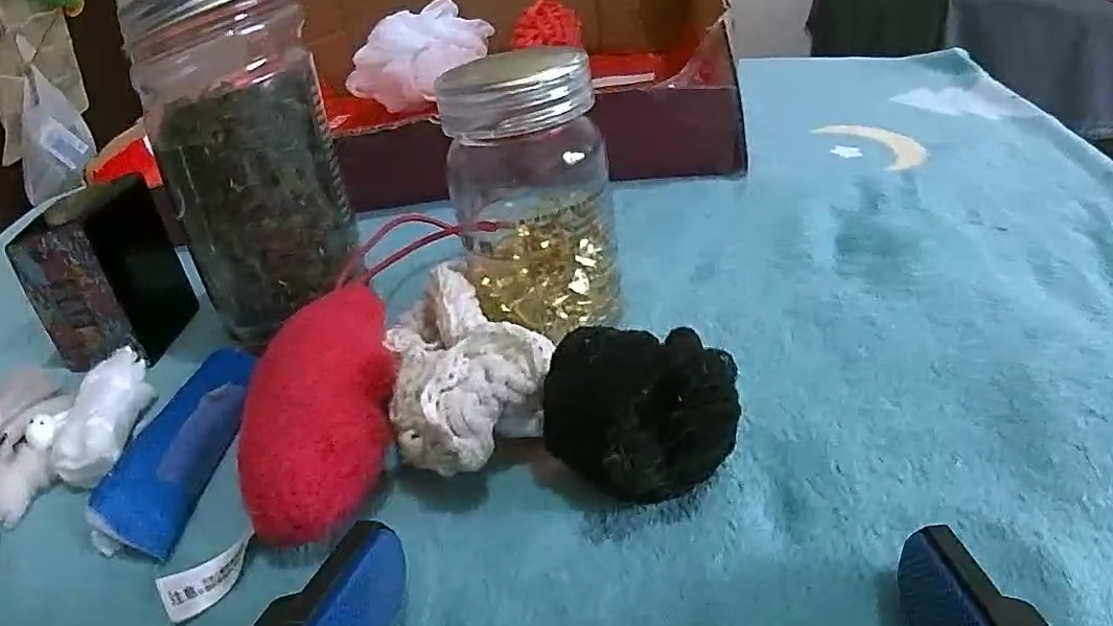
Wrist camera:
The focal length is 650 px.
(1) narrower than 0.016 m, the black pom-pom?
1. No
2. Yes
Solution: 1.
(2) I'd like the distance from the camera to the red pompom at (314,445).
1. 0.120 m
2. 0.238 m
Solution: 1.
